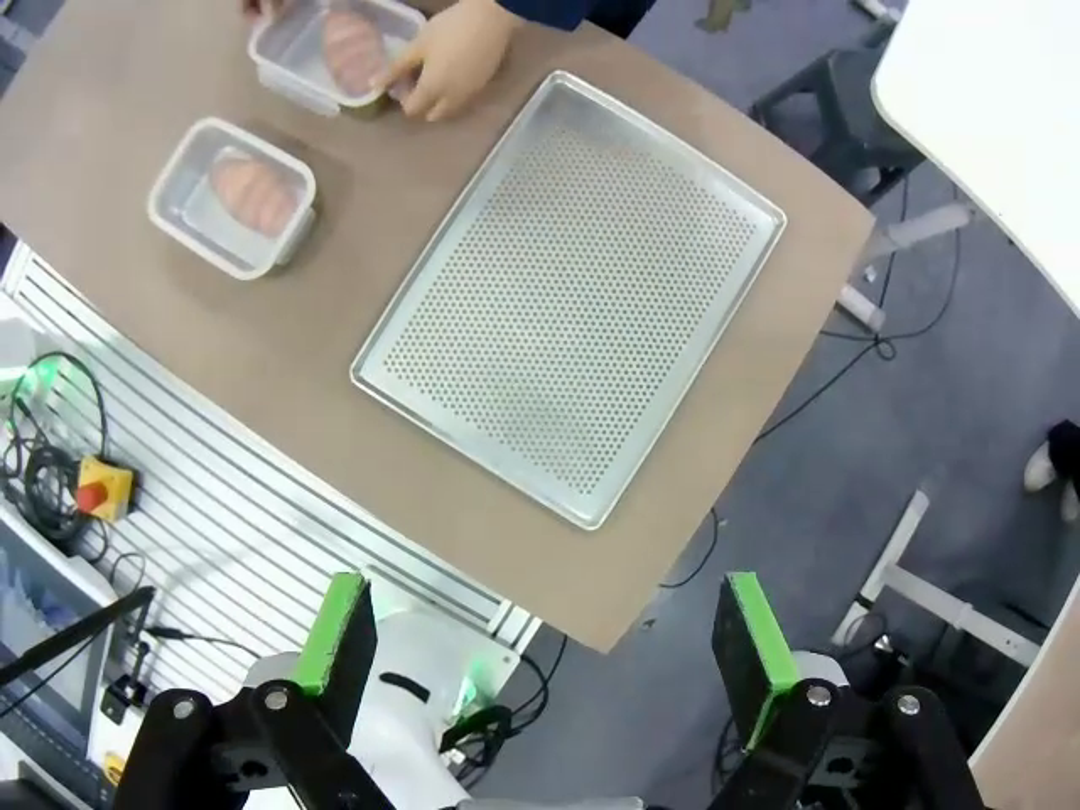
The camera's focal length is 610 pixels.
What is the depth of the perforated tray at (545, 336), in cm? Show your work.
Physical span ≈ 30.8 cm
Edges: (447, 217), (694, 375)
Span in the image = sqrt((694 - 447)^2 + (375 - 217)^2) = 293 px
Depth = focal length * physical span / span in the image = 610 * 30.8 / 293 = 64.1 cm
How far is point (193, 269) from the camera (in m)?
0.61
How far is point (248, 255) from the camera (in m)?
0.61
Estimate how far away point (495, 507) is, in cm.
63.6
